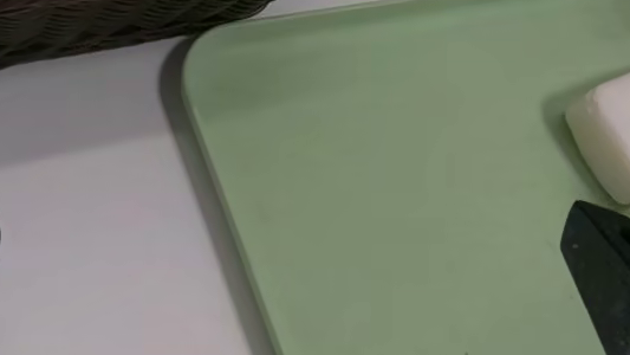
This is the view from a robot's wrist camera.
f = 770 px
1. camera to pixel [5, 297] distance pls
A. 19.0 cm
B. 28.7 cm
B
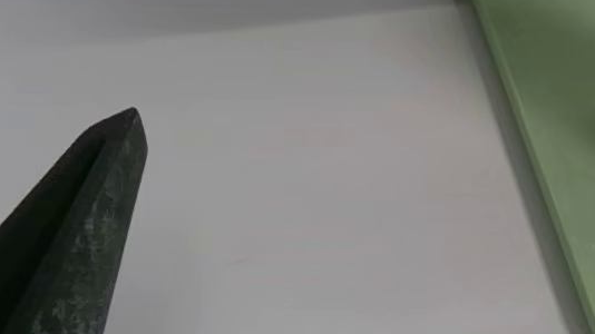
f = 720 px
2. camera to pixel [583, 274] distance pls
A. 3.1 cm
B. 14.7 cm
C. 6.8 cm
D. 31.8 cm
D
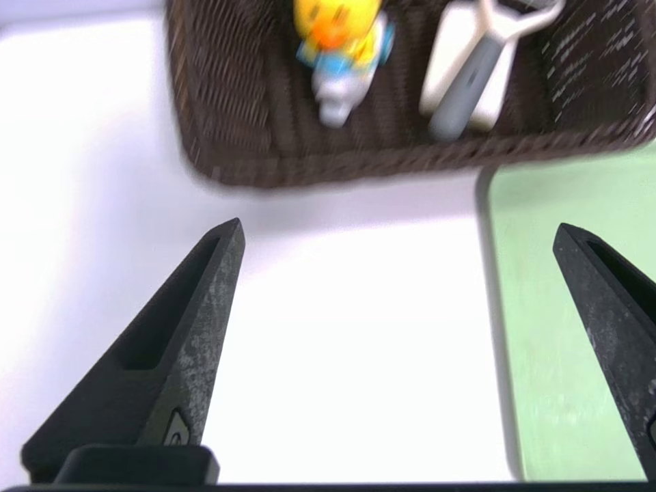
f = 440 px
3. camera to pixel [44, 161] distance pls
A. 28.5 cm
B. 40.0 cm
B
